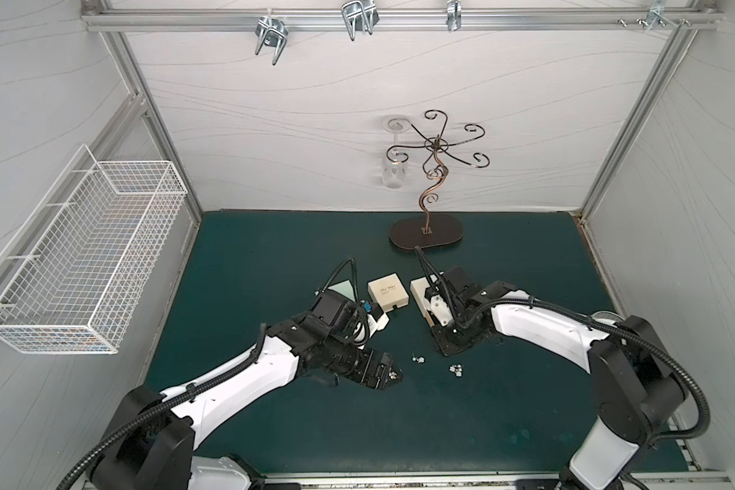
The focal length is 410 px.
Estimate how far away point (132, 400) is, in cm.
44.1
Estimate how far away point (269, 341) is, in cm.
58.8
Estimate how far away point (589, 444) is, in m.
0.601
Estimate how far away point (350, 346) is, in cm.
73.0
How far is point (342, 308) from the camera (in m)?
0.674
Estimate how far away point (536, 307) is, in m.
0.607
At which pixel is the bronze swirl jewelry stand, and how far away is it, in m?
(438, 160), 0.988 m
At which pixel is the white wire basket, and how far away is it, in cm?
(124, 214), 79.0 cm
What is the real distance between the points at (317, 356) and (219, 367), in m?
0.155
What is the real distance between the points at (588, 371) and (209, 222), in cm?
108.1
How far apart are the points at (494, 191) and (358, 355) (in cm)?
68.1
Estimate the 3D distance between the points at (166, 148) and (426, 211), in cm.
70.3
